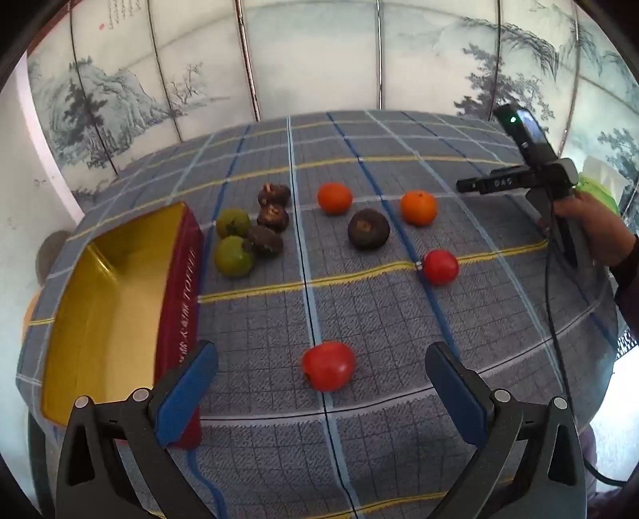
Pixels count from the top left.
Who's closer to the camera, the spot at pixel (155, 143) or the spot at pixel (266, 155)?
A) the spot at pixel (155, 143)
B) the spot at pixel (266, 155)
B) the spot at pixel (266, 155)
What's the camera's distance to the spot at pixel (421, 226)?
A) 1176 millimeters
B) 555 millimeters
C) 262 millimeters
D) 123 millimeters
C) 262 millimeters
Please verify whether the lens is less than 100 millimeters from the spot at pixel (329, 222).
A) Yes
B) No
B) No
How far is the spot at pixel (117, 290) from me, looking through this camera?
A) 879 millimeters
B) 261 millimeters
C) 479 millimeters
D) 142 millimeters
B) 261 millimeters
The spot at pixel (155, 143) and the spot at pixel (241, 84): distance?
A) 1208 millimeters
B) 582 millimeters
B) 582 millimeters
